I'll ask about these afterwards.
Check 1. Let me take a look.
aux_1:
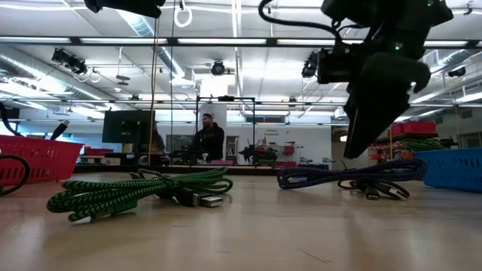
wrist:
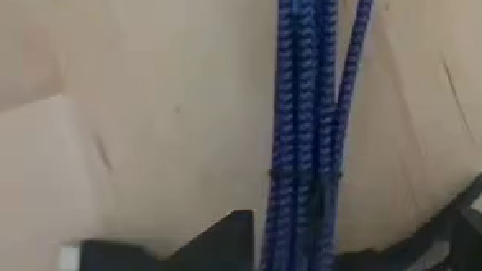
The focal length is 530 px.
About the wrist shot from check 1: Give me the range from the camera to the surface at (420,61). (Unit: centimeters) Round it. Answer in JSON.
{"answer_cm": 14}

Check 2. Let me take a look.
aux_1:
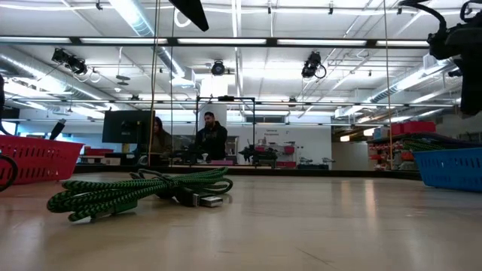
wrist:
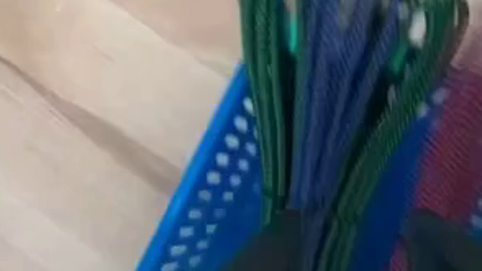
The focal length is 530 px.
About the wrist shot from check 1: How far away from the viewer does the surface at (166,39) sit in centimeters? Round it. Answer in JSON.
{"answer_cm": 15}

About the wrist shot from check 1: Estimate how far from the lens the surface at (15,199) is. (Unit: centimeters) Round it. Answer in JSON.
{"answer_cm": 16}

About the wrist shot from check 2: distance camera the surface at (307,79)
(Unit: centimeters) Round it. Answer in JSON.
{"answer_cm": 15}

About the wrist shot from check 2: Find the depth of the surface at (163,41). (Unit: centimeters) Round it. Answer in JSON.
{"answer_cm": 24}

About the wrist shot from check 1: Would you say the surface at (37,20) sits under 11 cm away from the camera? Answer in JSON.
{"answer": false}

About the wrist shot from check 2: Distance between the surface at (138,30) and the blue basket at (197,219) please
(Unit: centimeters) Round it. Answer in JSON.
{"answer_cm": 9}

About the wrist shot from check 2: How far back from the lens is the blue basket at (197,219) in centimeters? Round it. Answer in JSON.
{"answer_cm": 19}

